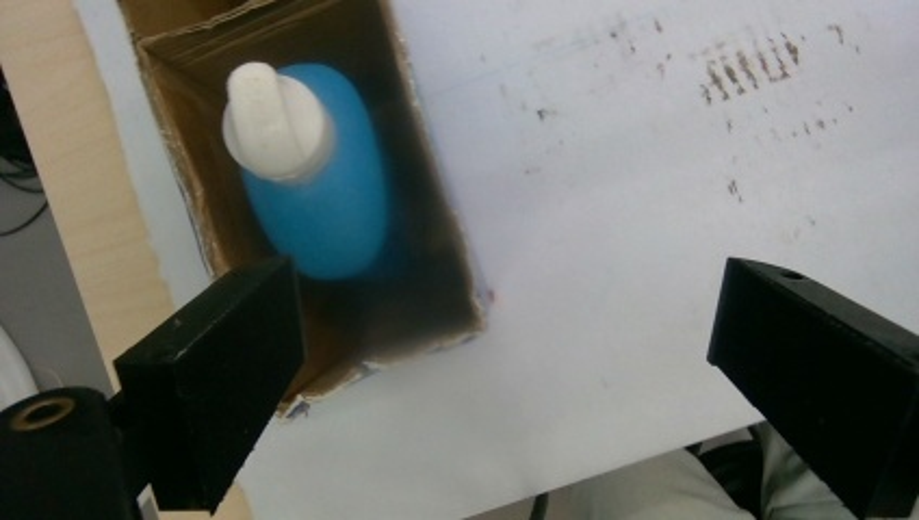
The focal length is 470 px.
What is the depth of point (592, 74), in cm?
33.0
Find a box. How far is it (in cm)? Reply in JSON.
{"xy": [337, 37], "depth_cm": 21.3}
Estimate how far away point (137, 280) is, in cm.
35.9
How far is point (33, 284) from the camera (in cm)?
98.5
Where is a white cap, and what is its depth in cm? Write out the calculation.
Pixel: (278, 131)
Endpoints: (250, 171), (298, 81)
Size in the image = √((298 − 250)² + (171 − 81)²) = 102 px
Real size ≈ 3.1 cm
Depth = focal length × real size / size in the image = 470 × 3.1 / 102 = 14.3 cm
